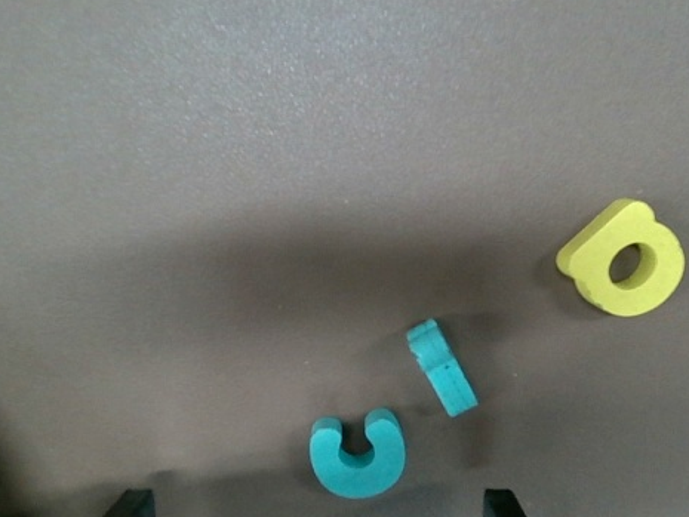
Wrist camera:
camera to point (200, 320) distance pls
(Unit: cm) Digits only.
14.7

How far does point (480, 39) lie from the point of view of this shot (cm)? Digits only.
13.6

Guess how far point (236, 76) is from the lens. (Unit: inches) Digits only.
5.4

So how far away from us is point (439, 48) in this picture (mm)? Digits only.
136

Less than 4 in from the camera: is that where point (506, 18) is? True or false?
False.

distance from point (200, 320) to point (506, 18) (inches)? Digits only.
4.1

